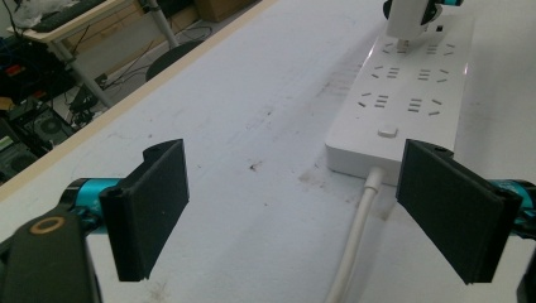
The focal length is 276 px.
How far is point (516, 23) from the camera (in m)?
0.303
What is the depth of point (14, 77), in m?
1.948
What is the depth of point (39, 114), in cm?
130.0
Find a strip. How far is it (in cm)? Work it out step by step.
Position in the image: (406, 103)
Edge pixels: (352, 86), (460, 106)
Size in pixels = sqrt((460 - 352)^2 + (106 - 86)^2) = 110 px
Real size: about 8.6 cm
Depth = focal length * real size / size in pixels = 276 * 8.6 / 110 = 21.6 cm
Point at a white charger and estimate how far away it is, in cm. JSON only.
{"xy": [409, 17], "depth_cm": 23.7}
